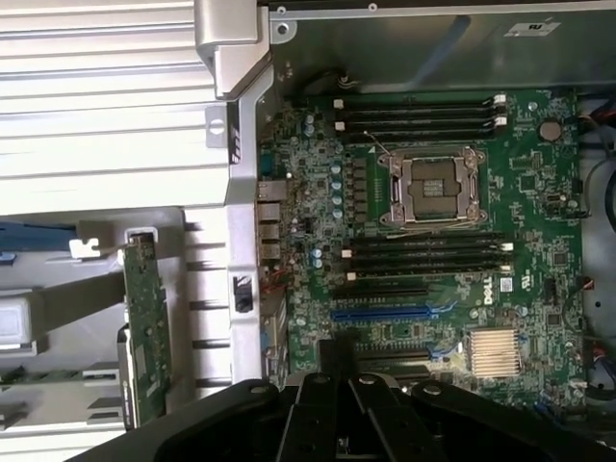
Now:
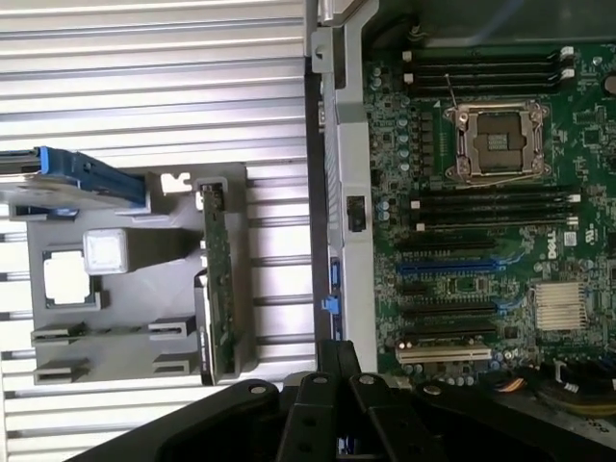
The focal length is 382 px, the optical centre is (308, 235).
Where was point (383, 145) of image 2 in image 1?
[317, 191]
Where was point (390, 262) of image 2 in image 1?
[324, 308]
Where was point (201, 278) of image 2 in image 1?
[126, 332]
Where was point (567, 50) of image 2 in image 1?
[499, 98]
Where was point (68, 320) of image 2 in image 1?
[5, 365]
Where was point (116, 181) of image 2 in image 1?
[36, 239]
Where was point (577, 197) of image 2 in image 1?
[510, 246]
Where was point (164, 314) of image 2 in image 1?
[103, 357]
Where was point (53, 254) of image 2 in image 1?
out of view
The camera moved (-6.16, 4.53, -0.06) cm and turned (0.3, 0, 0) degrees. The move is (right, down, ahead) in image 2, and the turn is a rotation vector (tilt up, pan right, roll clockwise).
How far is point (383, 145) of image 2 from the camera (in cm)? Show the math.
Same point in image 1: (317, 191)
Lens distortion: small
Corrected for the turn = (317, 191) rotated by (-0.3, 0, 0) degrees = (317, 193)
Disparity in x = 317 - 383 = -66 px
Pixels from centre = 317 - 308 = 9 px
Depth = (focal length * move right - pixels from centre * move ahead) / disparity = (382 * (-6.16) - 9 * (-0.06)) / (-66) = (-2353.12 - (-0.54)) / (-66) = -2352.58 / (-66) = 35.6 cm
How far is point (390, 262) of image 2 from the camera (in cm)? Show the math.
Same point in image 1: (324, 308)
Lens distortion: small
Corrected for the turn = (324, 308) rotated by (-0.3, 0, 0) degrees = (324, 310)
Disparity in x = 324 - 390 = -66 px
Pixels from centre = 324 - 308 = 16 px
Depth = (focal length * move right - pixels from centre * move ahead) / disparity = (382 * (-6.16) - 16 * (-0.06)) / (-66) = (-2353.12 - (-0.96)) / (-66) = -2352.16 / (-66) = 35.6 cm
